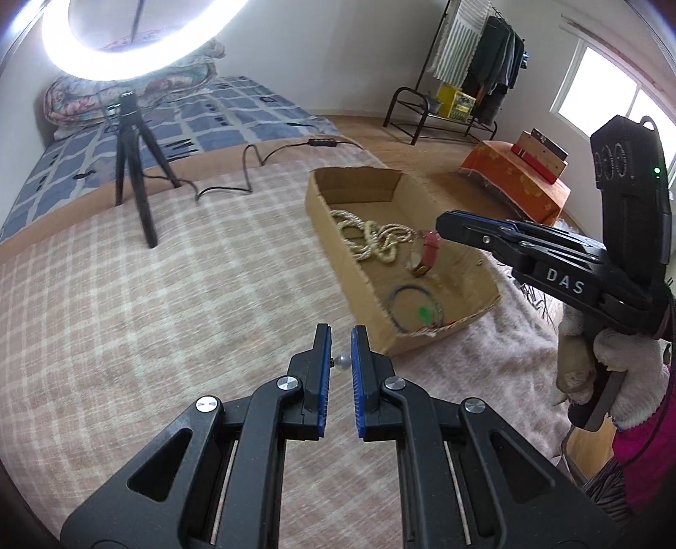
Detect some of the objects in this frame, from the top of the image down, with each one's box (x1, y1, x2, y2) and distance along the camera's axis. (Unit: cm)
cardboard box: [515, 132, 567, 178]; 132.8 cm
red box: [511, 144, 558, 185]; 127.9 cm
cardboard box: [306, 167, 500, 356]; 33.2 cm
beige rope: [331, 210, 415, 264]; 35.7 cm
red strap watch: [407, 230, 441, 277]; 30.1 cm

